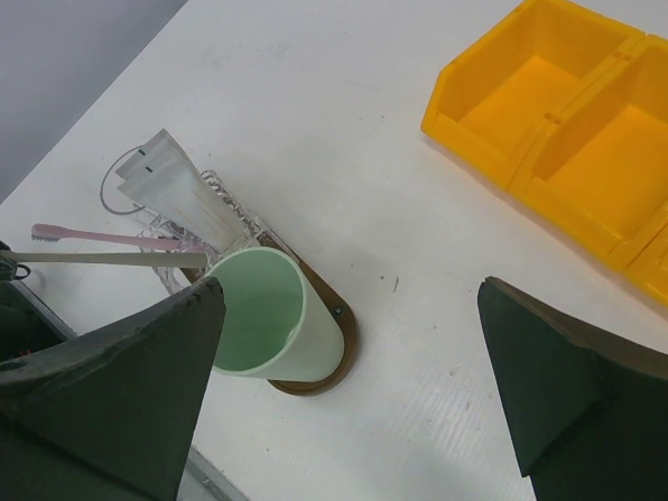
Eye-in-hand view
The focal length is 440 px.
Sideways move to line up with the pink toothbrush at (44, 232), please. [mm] Approximately 250 millimeters left.
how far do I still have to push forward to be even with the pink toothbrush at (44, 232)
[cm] About 14.1 centimeters.
